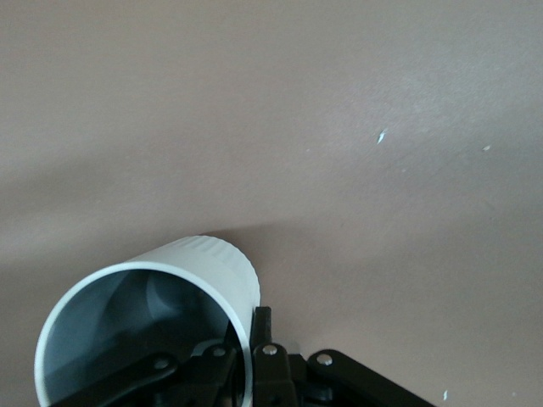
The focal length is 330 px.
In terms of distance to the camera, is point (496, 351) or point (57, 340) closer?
point (57, 340)

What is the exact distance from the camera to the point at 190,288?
0.205 meters

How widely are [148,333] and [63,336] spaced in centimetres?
6.0

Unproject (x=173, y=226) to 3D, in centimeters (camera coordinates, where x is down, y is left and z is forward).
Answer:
(1.5, 6.7, 22.1)

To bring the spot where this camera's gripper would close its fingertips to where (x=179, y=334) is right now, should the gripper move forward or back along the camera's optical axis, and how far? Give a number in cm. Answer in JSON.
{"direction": "forward", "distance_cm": 3.6}

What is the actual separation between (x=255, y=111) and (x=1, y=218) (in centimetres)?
18.9

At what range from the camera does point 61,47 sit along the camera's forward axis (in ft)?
0.700

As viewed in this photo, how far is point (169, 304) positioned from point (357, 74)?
18.9 cm

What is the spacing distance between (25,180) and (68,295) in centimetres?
14.1

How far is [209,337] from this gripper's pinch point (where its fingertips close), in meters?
0.055

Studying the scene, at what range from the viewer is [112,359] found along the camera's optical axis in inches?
6.26

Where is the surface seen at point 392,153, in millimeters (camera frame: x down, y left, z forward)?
(-34, -77, 214)

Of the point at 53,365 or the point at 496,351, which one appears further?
the point at 496,351

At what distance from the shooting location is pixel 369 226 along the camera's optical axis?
0.714 ft

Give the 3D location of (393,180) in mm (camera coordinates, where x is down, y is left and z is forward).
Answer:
(-16, -78, 215)

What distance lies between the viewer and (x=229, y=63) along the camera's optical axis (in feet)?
0.695

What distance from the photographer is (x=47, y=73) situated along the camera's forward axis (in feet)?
0.705

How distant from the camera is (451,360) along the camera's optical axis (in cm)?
22.3

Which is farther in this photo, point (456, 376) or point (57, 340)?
point (456, 376)

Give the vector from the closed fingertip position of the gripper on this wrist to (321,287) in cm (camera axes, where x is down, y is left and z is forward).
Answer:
(-0.4, -4.3, 5.7)

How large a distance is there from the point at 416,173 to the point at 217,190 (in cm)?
13.1

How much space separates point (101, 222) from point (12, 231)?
0.063m

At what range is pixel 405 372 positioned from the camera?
22.4cm

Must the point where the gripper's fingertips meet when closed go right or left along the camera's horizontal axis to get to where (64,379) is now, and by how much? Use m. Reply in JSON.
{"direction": "left", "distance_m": 0.075}

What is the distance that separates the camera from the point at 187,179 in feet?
0.715
